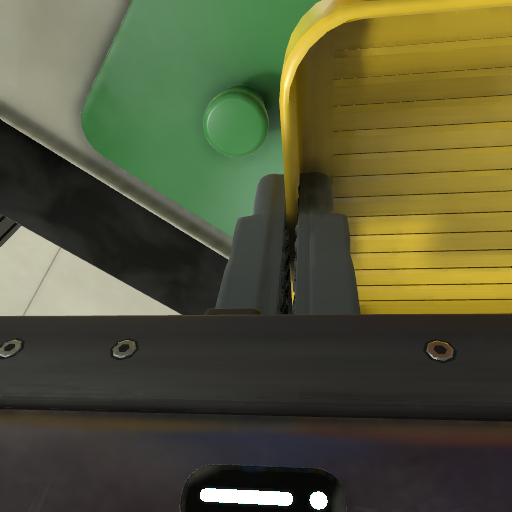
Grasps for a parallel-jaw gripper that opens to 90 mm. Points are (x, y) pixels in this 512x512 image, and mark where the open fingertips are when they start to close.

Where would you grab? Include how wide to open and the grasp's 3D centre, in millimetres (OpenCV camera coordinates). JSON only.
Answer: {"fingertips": [[189, 91], [290, 133]], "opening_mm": 52, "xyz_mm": [-7, -70, 220]}

